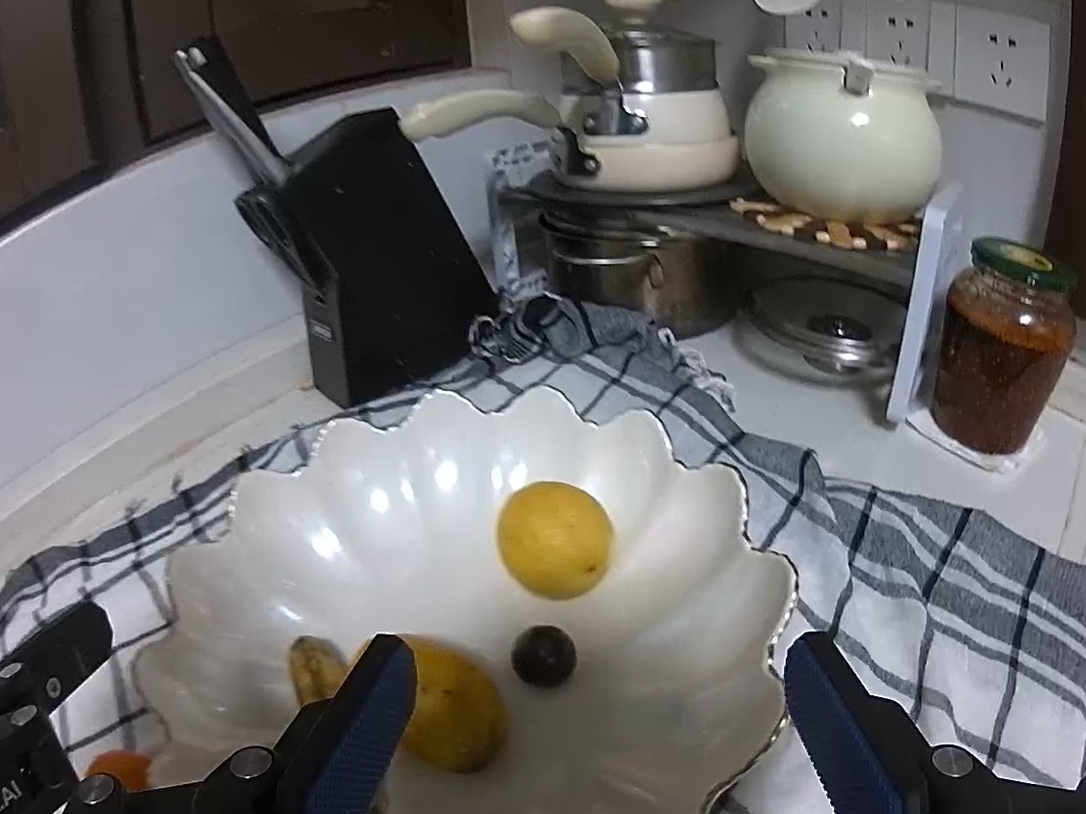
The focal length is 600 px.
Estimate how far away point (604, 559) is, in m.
0.282
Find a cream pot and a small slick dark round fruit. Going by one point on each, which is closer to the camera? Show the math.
Cream pot: at (840, 126), depth ≈ 33.8 cm
Small slick dark round fruit: at (544, 654), depth ≈ 25.3 cm
Compare the depths: 25.3 < 33.8
Answer: small slick dark round fruit
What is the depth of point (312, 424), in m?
0.461
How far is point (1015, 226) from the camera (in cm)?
39.2
